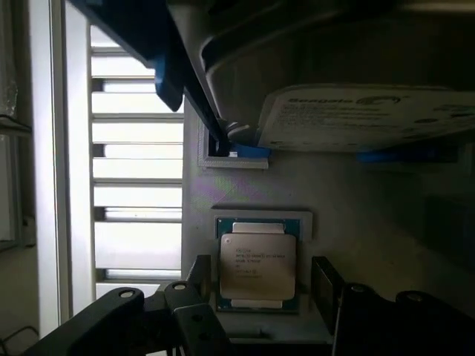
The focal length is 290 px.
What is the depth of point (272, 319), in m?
0.175
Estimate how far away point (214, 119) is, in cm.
9.6
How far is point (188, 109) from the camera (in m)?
0.171
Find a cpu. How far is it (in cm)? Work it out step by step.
Position in the image: (257, 265)
Edges: (261, 312), (263, 211)
Size in pixels = √((263 − 261)² + (312 − 211)²) = 101 px
Actual size ≈ 5.8 cm
Depth = focal length × actual size ÷ size in pixels = 290 × 5.8 ÷ 101 = 16.7 cm
